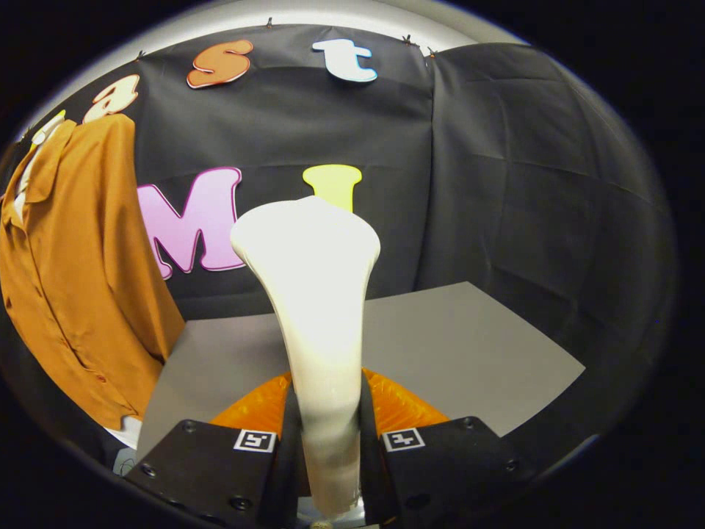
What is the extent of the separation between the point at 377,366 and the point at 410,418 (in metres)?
0.166

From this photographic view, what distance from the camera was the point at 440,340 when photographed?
275mm

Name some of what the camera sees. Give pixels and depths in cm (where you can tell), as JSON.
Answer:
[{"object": "white garment steamer", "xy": [318, 294]}, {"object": "rust-orange buttoned shirt", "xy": [76, 279]}, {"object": "black cloth wall", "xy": [516, 184], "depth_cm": 54.9}, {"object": "grey tabletop", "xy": [443, 338], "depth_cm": 27.9}]

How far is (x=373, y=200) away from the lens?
28.56 inches

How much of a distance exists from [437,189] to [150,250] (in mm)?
825

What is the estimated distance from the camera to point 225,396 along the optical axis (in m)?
0.181

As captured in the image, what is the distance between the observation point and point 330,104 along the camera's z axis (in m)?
0.557

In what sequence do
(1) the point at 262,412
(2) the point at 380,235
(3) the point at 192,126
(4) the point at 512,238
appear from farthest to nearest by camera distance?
(2) the point at 380,235, (4) the point at 512,238, (3) the point at 192,126, (1) the point at 262,412

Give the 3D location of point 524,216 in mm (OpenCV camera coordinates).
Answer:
(501, -164, 552)

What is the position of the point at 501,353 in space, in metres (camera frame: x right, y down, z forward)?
(0.190, 0.123, 0.241)

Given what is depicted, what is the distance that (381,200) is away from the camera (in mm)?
737

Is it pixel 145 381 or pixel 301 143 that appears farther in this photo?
pixel 301 143

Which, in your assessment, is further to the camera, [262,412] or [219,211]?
[219,211]

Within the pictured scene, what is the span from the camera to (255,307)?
28.51 inches

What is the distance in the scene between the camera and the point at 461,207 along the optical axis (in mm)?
724

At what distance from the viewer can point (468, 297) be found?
0.367m

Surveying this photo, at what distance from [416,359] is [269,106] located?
74.2cm

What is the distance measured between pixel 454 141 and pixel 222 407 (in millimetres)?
942
